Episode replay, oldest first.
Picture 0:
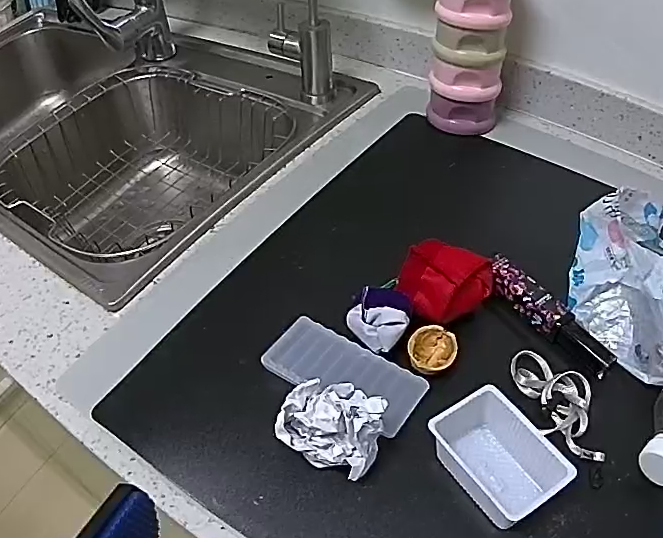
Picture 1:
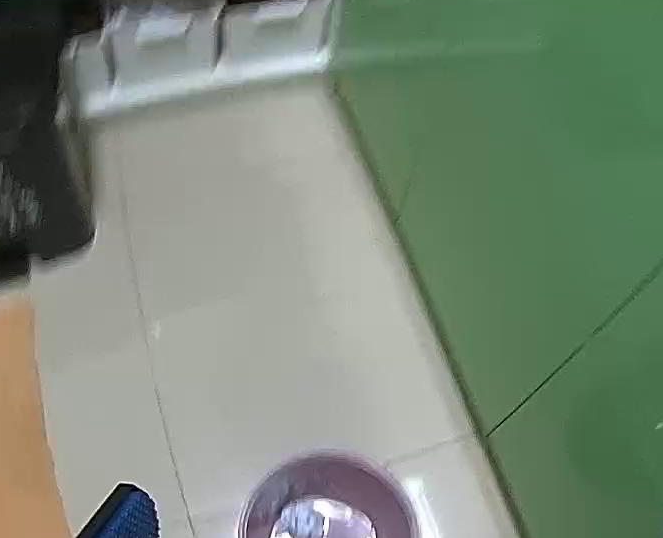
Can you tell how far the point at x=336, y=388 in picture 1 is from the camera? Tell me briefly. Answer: Estimated at 95.8 centimeters.
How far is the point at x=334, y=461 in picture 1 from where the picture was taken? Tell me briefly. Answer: 73.9 centimeters from the camera.
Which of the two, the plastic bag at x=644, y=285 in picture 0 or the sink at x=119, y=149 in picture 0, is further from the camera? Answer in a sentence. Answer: The sink lies farther out.
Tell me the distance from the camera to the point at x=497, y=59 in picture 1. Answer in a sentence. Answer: That's 61.7 centimeters.
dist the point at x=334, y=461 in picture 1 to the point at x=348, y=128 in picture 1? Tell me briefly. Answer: Best guess: 72.8 centimeters.
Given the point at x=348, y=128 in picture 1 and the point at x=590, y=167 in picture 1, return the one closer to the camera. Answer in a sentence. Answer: The point at x=590, y=167 in picture 1 is nearer the lens.
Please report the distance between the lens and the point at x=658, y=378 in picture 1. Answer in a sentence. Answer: I'd estimate 47.3 centimeters.
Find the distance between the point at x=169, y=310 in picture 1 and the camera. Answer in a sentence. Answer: The camera is 101.0 centimeters from the point at x=169, y=310 in picture 1.
